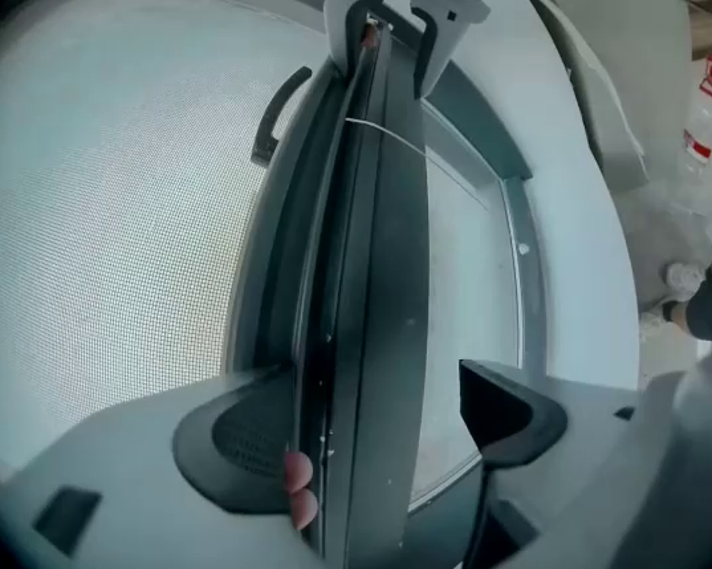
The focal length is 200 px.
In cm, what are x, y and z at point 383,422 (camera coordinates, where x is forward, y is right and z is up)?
(12.9, 1.8, -10.0)

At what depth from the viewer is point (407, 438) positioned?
0.14 m

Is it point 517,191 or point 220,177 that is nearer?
point 220,177

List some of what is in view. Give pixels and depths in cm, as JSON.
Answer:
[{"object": "bar", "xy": [362, 267], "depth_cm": 12.9}]

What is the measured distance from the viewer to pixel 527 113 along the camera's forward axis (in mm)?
349

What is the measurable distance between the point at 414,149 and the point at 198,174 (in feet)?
0.65

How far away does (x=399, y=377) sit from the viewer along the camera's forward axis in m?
0.14

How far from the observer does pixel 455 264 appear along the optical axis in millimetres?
400

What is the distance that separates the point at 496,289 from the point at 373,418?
519mm

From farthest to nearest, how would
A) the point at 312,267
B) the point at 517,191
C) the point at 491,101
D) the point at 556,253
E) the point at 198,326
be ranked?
1. the point at 517,191
2. the point at 556,253
3. the point at 491,101
4. the point at 198,326
5. the point at 312,267

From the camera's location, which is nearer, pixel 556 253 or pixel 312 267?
pixel 312 267

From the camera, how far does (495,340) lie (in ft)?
1.45

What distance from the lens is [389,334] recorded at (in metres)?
0.14

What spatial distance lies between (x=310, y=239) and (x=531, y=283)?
0.72 meters

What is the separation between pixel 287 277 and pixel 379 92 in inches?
6.75

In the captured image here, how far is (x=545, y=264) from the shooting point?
506 millimetres

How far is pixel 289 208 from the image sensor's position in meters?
0.10

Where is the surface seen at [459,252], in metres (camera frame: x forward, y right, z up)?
(0.414, 0.234, 0.071)
